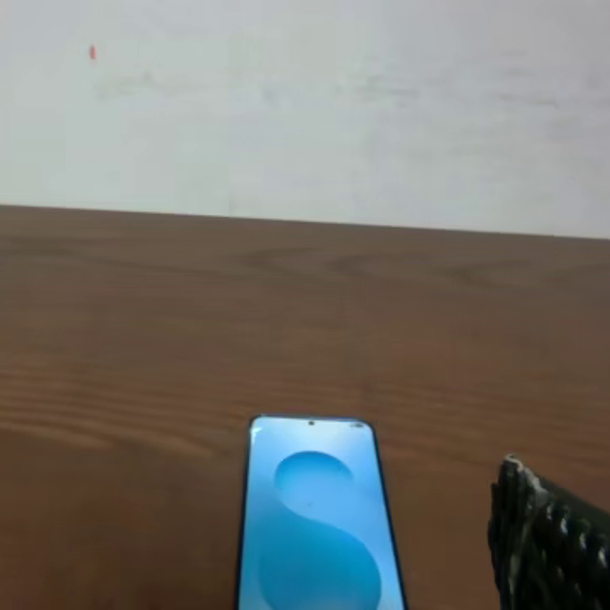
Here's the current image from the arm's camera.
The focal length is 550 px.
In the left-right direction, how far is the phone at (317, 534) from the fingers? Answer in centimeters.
right by 4.1 cm
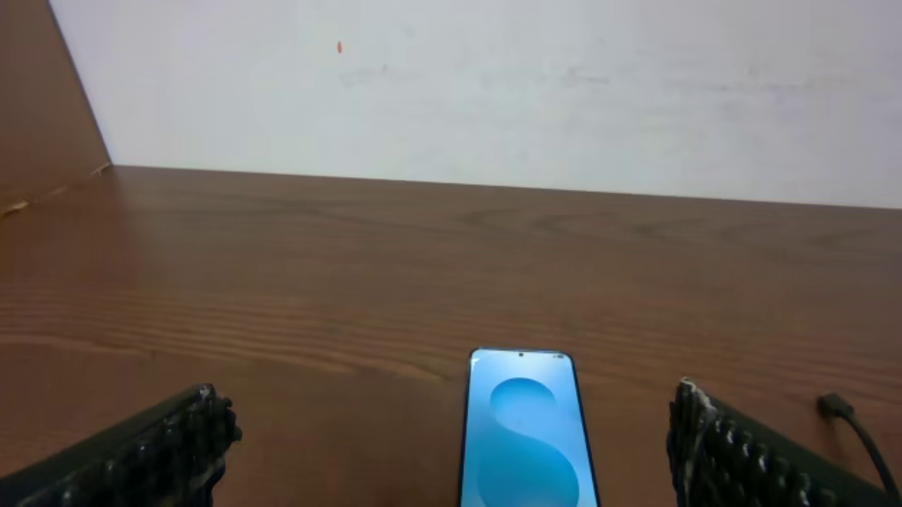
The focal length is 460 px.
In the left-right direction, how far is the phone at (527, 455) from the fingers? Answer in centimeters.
right by 4.2 cm
